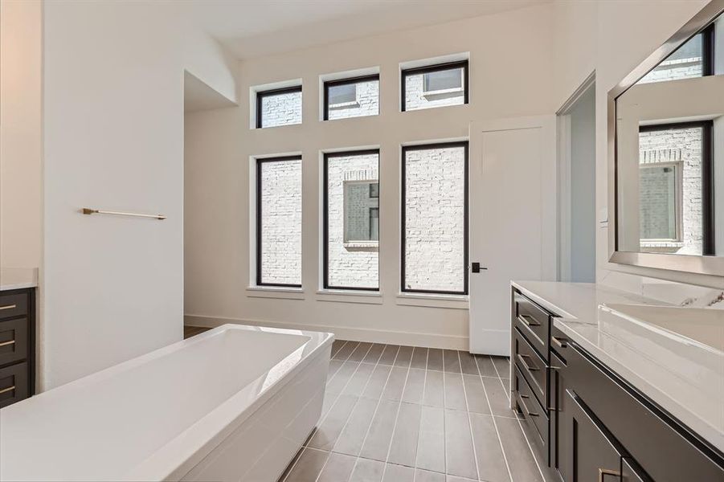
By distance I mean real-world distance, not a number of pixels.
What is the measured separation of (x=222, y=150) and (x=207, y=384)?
9.86 feet

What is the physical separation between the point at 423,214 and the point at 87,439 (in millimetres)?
2990

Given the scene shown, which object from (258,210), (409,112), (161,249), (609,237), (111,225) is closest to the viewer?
(609,237)

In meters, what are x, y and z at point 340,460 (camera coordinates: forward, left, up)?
(1.58, 0.11, -1.12)

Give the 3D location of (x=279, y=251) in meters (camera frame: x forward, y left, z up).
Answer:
(3.87, 1.04, -0.13)

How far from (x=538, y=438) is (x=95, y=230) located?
2.91m

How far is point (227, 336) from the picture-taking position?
1.98m

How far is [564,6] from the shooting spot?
262cm

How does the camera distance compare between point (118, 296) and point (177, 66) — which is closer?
point (118, 296)

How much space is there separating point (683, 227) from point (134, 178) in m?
3.31

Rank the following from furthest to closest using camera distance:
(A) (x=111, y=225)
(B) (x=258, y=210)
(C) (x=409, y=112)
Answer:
(B) (x=258, y=210) → (C) (x=409, y=112) → (A) (x=111, y=225)

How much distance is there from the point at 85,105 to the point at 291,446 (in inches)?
96.9

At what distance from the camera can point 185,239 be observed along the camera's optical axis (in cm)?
402

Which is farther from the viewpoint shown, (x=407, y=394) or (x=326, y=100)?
(x=326, y=100)

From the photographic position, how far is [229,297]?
3.89 metres

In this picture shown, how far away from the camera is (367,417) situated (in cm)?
197

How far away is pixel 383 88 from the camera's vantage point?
3.36 m

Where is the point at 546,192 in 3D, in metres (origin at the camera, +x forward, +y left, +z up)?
(2.79, -1.66, 0.44)

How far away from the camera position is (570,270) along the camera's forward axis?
2.80 m

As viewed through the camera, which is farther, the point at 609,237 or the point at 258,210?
the point at 258,210

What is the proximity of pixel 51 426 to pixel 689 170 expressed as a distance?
2.62 m

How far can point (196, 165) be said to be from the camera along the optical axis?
13.0 feet

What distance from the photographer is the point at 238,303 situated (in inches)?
152
